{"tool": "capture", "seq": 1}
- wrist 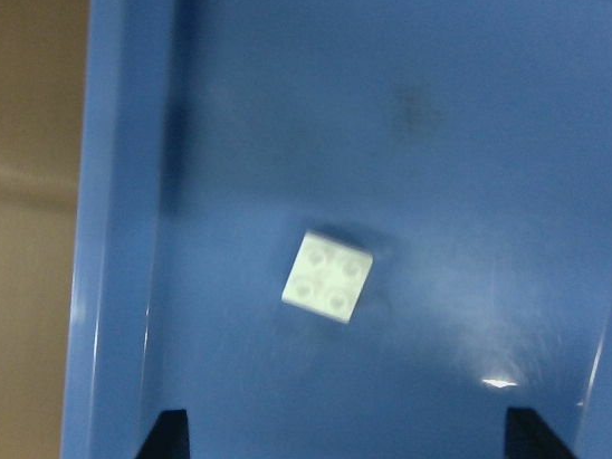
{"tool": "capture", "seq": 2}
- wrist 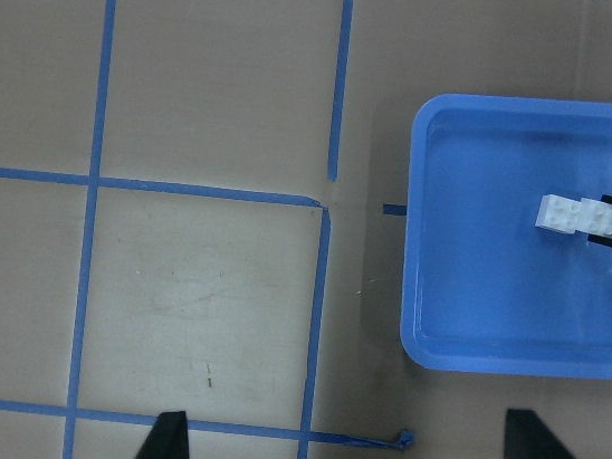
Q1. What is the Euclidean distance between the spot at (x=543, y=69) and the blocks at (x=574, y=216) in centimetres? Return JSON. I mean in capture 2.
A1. {"estimate_cm": 15}

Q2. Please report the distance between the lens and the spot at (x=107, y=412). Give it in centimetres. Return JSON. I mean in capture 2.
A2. {"estimate_cm": 53}

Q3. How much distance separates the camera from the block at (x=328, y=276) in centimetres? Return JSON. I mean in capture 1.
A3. {"estimate_cm": 27}

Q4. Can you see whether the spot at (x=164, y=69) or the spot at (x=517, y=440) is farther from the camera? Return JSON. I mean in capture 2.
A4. {"estimate": "spot at (x=164, y=69)"}

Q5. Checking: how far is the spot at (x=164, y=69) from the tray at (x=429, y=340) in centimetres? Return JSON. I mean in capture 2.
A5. {"estimate_cm": 38}

